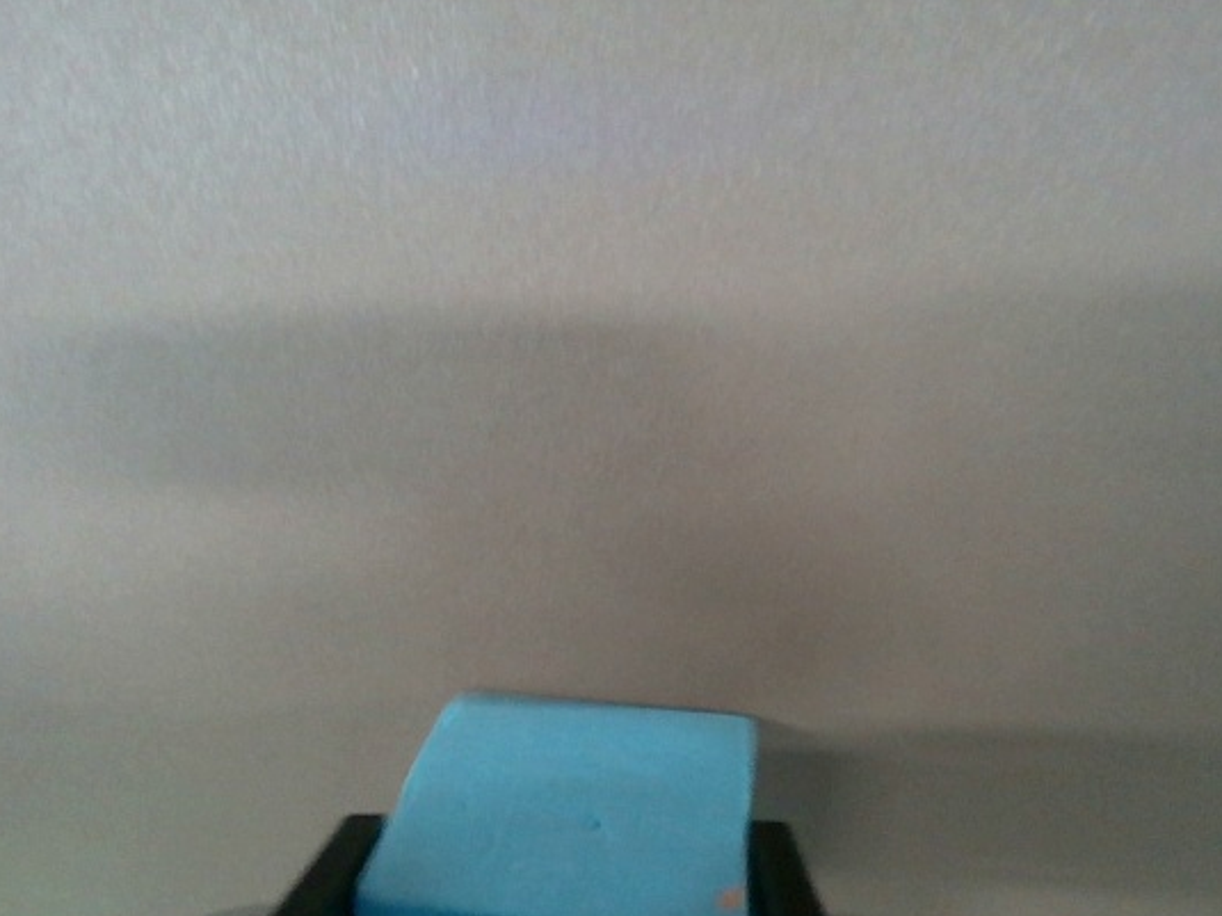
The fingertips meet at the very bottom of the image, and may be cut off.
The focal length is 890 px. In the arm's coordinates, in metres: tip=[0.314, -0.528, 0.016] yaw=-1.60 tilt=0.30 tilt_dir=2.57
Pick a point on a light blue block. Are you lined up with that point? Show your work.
Light blue block: at (551, 908)
Going straight down, the gripper lands at: (566, 885)
Error right in the picture ~ 0.006 m
Error up in the picture ~ 0.025 m, after correcting for the viewing angle (in raw pixels, the point is below the landing spot)
Picture right, in the arm's axes = (cos(yaw), sin(yaw)) = (cos(-1.60), sin(-1.60)) = (-0.029, -1.000)
Picture up, in the arm's axes = (-sin(yaw), cos(yaw)) = (1.000, -0.029)
Move = error right * picture right + error up * picture up = 0.006 * (-0.029, -1.000) + 0.025 * (1.000, -0.029) = (0.025, -0.007) m
Goal = tip + move = (0.314, -0.528) + (0.025, -0.007) = (0.339, -0.535) m
Distance to move = sqrt(0.025**2 + (-0.007)**2) = 0.026 m
Lined up (within 0.02 m)? 0.026 >= 0.02, so no
